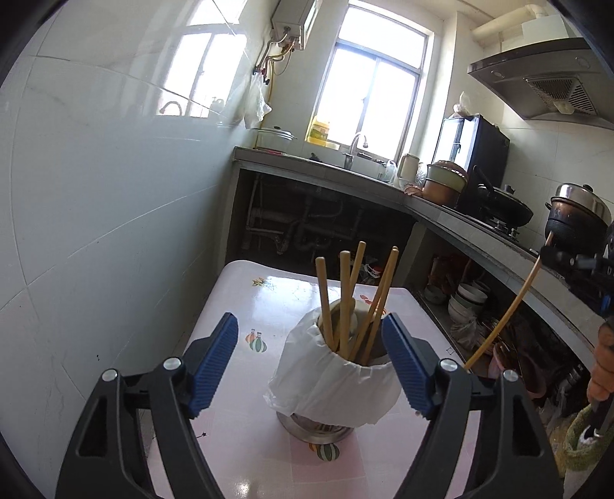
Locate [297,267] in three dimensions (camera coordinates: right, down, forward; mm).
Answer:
(-71, 61, 1699)

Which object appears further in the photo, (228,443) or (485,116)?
(485,116)

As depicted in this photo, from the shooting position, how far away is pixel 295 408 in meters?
0.197

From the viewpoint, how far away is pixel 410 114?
5.137 feet

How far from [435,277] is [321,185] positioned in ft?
2.470

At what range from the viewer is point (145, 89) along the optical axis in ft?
0.948

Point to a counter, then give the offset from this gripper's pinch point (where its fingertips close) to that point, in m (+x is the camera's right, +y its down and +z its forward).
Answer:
(461,227), offset (0.549, -0.150, 0.579)

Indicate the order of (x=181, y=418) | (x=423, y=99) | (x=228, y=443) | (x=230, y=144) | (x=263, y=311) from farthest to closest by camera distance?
(x=423, y=99) > (x=230, y=144) > (x=263, y=311) > (x=228, y=443) > (x=181, y=418)

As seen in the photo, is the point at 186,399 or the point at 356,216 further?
the point at 356,216

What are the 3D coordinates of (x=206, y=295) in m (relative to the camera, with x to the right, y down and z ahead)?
(-0.562, 0.204, 1.230)

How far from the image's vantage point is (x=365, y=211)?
1.501m

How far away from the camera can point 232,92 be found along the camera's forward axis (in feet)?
2.432

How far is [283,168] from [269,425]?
1.107 metres

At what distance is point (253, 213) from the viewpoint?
1.685m

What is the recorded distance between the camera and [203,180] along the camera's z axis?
80.4 cm

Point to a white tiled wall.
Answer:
(96, 230)

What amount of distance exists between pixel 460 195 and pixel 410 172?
1.485ft

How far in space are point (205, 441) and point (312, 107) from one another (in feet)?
6.015

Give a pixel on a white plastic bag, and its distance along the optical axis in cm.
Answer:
(338, 384), 18.5 cm

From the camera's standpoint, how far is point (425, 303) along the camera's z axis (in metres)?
0.958
